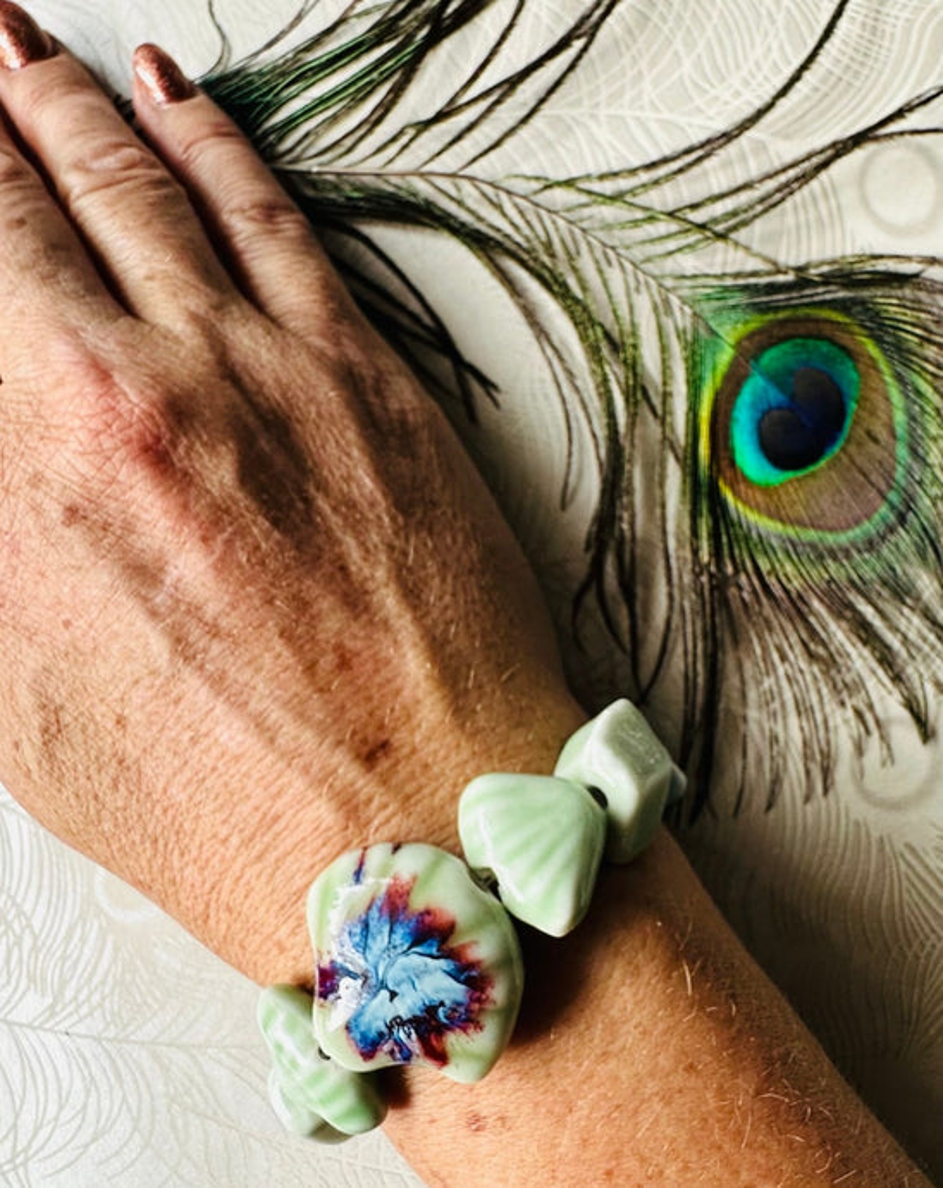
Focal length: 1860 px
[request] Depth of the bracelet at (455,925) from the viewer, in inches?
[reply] Maybe 10.5in.
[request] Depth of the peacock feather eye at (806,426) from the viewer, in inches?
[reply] Maybe 12.9in.
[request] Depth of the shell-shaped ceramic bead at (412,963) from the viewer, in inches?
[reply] Maybe 10.5in.
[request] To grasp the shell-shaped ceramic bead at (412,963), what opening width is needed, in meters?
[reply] Close to 0.031m.
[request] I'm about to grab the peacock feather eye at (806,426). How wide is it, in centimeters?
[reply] 3.5cm, roughly.
